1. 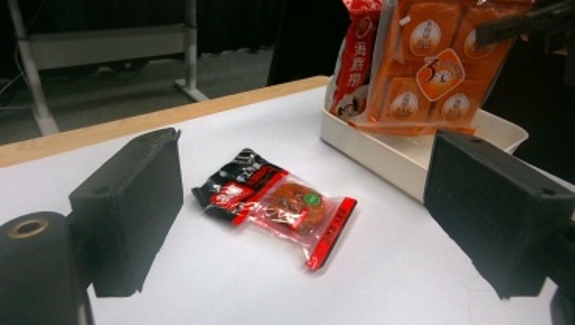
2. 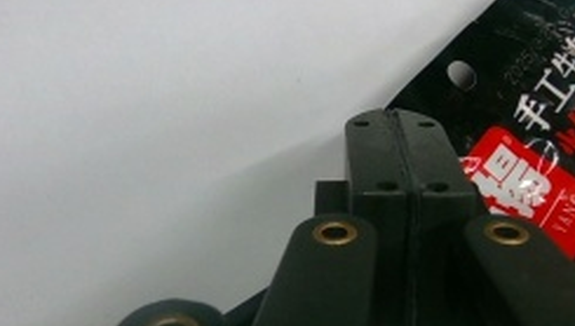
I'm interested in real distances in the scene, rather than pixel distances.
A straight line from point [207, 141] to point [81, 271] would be 37 mm long.
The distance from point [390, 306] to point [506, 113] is 62 mm.
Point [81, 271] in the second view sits 101 mm from the camera.
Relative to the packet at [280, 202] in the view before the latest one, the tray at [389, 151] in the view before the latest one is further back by 64 mm.
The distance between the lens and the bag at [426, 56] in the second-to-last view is 380 mm.
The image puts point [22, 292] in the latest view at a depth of 98 mm.
